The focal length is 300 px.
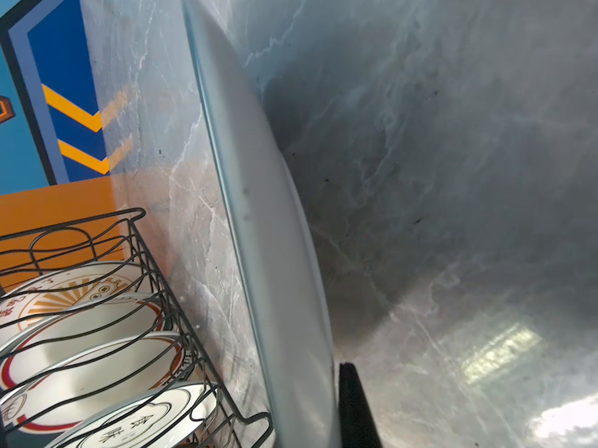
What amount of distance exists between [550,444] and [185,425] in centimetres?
40.3

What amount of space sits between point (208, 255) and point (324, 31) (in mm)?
211

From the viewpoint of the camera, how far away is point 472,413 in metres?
0.105

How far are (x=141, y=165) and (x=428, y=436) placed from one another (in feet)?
1.189

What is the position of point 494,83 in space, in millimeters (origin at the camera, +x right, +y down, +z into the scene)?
(50, -33, 69)

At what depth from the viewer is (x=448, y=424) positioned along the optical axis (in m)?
0.115

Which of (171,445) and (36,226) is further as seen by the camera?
(36,226)

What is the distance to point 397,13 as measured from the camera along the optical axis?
0.083 meters

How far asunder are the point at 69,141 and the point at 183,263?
1.050 feet

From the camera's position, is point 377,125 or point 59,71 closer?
point 377,125

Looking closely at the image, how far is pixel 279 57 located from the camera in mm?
129

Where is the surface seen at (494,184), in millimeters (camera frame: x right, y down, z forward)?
(53, -10, 76)

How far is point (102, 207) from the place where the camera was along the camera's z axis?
2.036 ft

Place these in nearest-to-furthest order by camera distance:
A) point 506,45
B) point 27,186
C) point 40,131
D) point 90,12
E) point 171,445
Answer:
point 506,45 < point 90,12 < point 171,445 < point 40,131 < point 27,186

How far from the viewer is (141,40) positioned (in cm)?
25.1

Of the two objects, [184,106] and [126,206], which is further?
[126,206]

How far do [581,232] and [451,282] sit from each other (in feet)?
0.127

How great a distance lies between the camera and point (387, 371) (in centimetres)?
13.4

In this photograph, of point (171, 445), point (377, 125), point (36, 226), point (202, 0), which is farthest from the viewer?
point (36, 226)

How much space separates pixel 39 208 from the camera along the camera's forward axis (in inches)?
21.87

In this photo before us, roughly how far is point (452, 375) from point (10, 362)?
0.391m

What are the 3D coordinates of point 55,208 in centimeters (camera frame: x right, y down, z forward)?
(-41.3, -2.8, 57.0)

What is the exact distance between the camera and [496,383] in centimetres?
9.4
